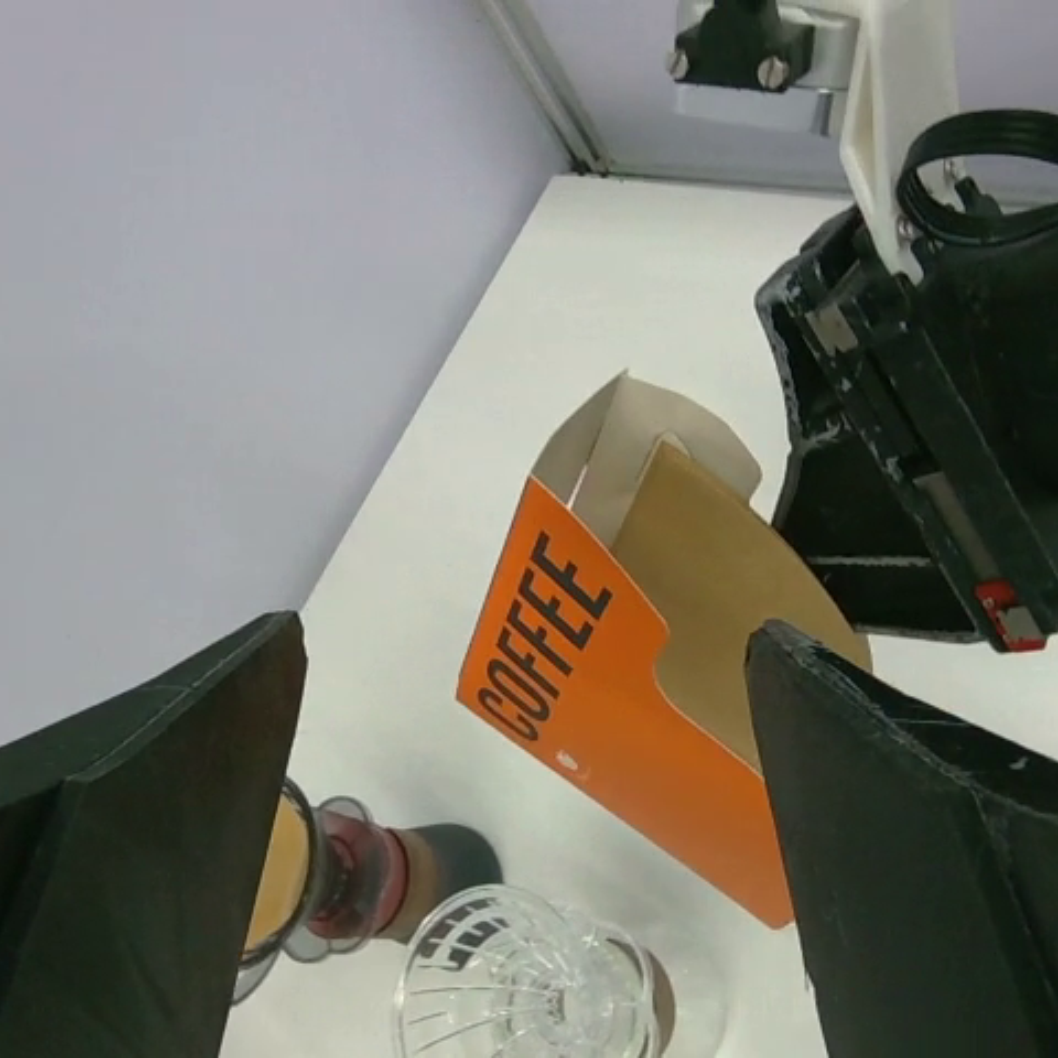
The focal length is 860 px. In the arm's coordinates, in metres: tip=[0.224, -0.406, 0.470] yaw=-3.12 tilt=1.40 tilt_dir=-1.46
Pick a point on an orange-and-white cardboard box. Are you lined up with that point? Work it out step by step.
Orange-and-white cardboard box: pixel (691, 583)
Where the gripper would land if lowered vertically: (901, 899)
Offset right in the picture ≈ 0.000 m
Offset up in the picture ≈ 0.054 m
Picture right, in the arm's axes = (cos(yaw), sin(yaw)) = (cos(-3.12), sin(-3.12)) = (-1.000, -0.022)
Picture up, in the arm's axes = (-sin(yaw), cos(yaw)) = (0.022, -1.000)
Move = offset right × picture right + offset up × picture up = 0.000 × (-1.000, -0.022) + 0.054 × (0.022, -1.000) = (0.001, -0.054) m
Target = tip + move = (0.224, -0.406) + (0.001, -0.054) = (0.225, -0.460) m
Length of the move = √(0.001² + (-0.054)²) = 0.054 m
Lined up (within 0.02 m)? 0.054 ≥ 0.02, so no
